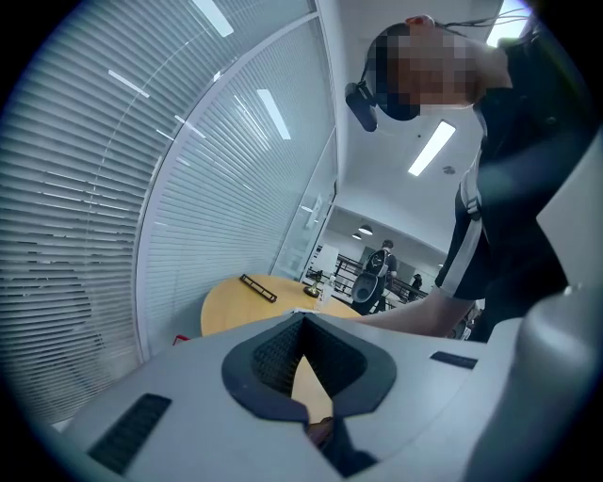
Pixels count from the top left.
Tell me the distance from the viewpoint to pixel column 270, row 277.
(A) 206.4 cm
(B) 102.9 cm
B
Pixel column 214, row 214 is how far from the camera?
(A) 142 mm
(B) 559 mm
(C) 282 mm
B
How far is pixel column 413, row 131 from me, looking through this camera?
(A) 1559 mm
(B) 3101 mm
A
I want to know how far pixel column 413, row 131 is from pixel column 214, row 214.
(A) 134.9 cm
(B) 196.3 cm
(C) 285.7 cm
C
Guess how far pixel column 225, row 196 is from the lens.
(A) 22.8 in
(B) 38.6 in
A
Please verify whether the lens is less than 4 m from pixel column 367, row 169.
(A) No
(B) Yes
B
